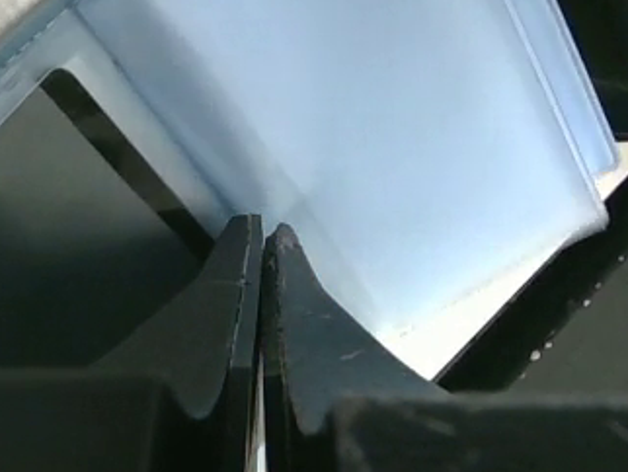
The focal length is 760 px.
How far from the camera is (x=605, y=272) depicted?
23.5 cm

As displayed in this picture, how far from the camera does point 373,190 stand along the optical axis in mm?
150

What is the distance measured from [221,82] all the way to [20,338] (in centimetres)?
5.6

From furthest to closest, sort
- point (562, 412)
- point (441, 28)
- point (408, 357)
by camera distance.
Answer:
point (408, 357)
point (441, 28)
point (562, 412)

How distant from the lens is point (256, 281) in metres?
0.114

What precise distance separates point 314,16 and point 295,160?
2.7 cm

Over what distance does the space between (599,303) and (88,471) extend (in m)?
0.224

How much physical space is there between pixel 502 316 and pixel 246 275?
0.406 ft

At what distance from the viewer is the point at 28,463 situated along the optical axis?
0.032m

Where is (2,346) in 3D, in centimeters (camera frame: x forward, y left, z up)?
(12.7, 5.2, -1.8)

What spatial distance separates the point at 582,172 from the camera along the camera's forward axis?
162 mm

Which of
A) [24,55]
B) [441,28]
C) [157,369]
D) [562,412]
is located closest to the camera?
[562,412]

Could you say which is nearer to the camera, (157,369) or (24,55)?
(157,369)

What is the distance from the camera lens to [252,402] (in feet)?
0.245

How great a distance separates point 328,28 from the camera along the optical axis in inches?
5.18

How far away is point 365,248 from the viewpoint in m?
0.156

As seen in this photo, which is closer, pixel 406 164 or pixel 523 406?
pixel 523 406

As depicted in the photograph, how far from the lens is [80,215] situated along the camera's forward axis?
12.8 centimetres

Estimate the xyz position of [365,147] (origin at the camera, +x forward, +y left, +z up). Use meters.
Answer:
(0.145, -0.010, 0.017)

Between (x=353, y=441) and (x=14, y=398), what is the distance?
0.049ft

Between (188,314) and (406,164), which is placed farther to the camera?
(406,164)

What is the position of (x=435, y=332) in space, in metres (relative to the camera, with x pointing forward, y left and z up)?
(0.200, -0.030, -0.024)

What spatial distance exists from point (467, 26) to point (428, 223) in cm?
4.0
